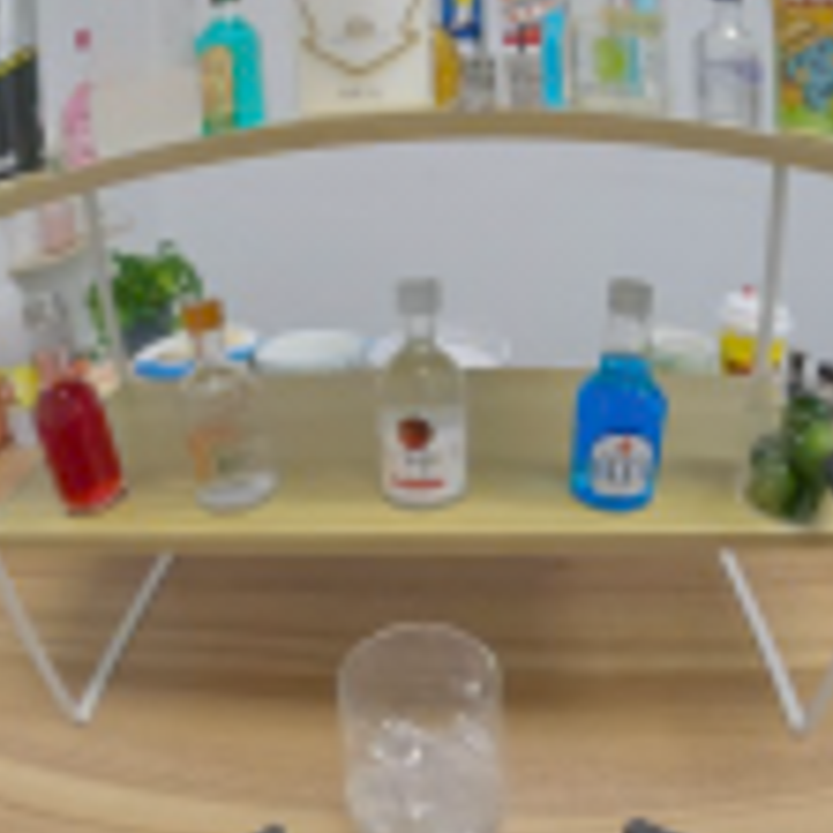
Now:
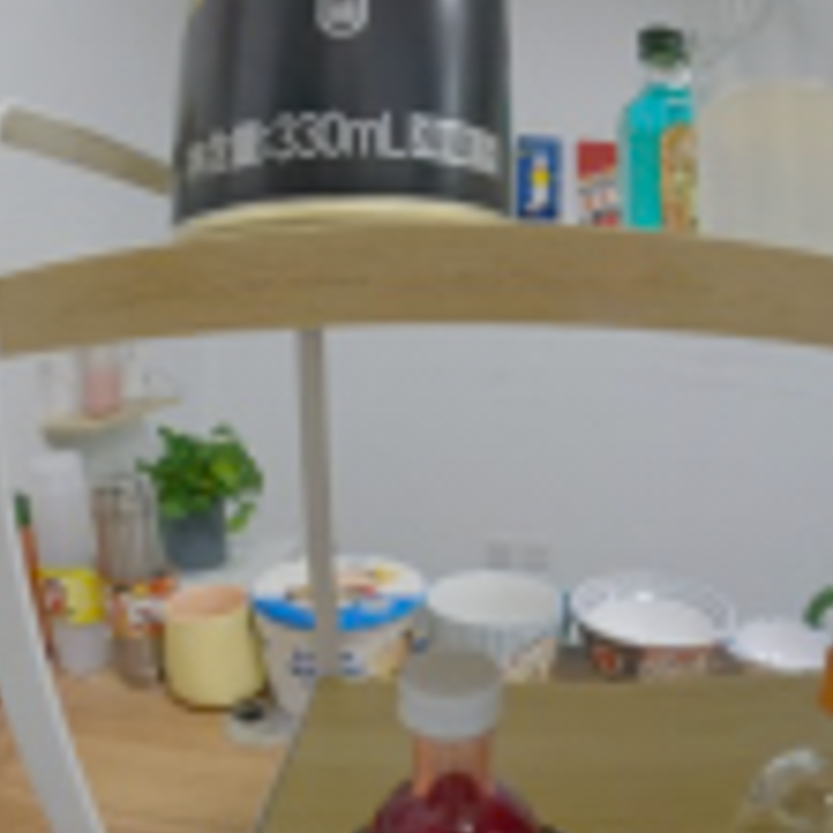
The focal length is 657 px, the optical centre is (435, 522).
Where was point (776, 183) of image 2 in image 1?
[92, 130]
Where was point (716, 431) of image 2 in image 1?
[650, 224]
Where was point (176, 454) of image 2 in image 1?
[125, 271]
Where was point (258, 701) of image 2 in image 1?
hidden
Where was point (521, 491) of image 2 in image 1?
[460, 281]
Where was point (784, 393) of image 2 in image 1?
[719, 192]
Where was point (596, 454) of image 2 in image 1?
[530, 244]
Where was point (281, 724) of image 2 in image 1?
hidden
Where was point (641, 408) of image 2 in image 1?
[573, 202]
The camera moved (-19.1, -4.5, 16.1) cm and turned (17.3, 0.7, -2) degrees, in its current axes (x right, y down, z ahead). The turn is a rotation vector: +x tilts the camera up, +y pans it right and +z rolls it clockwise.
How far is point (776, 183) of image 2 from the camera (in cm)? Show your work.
In image 1: (92, 130)
Lens distortion: too large to triangulate
Depth: about 8.1 cm
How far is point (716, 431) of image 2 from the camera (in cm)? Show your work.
In image 1: (650, 224)
Lens distortion: too large to triangulate
Depth: about 187.7 cm
